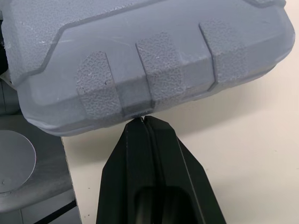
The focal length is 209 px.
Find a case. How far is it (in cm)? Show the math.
Location: (133, 33)
Edge pixels: (7, 55), (287, 55)
Size in the image = 287 − 7 = 280 px
True size ≈ 10.5 cm
Distance = focal length × true size / size in the image = 209 × 10.5 / 280 = 7.8 cm
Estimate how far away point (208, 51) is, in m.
0.073
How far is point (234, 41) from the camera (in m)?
0.075
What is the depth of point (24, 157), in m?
0.222
